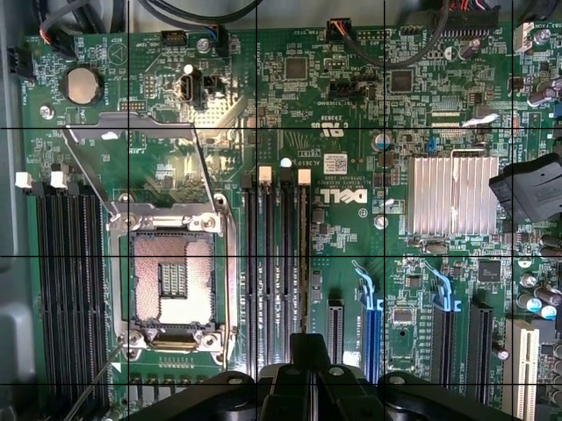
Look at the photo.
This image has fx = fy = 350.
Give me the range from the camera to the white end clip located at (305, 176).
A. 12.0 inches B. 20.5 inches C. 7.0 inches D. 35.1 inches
C

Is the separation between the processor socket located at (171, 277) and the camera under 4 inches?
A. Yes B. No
B

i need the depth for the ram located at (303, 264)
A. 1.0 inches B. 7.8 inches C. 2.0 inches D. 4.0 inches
B

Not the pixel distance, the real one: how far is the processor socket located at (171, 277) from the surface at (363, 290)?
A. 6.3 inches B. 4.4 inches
B

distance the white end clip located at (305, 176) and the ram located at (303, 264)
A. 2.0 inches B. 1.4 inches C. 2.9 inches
A

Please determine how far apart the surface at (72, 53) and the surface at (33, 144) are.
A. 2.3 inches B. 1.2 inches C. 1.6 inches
A

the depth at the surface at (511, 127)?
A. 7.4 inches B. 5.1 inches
A

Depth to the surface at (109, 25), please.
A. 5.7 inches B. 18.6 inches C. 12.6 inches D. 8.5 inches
D

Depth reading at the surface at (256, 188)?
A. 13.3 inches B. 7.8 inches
B

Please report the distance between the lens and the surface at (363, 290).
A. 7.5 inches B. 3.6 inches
A

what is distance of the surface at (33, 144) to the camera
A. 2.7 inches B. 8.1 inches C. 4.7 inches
B

